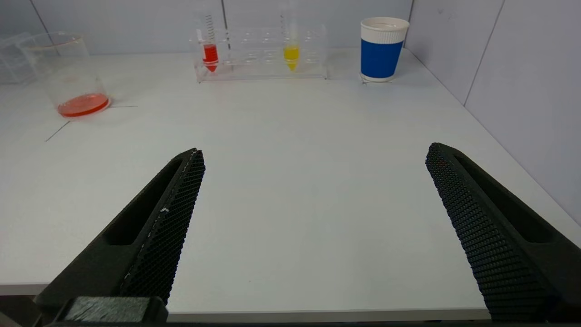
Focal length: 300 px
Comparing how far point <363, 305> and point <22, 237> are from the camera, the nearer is point <363, 305>.
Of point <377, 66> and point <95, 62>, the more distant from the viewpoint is point <95, 62>.
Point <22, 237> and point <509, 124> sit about 53 centimeters from each other.
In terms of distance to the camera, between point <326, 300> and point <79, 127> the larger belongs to point <79, 127>.
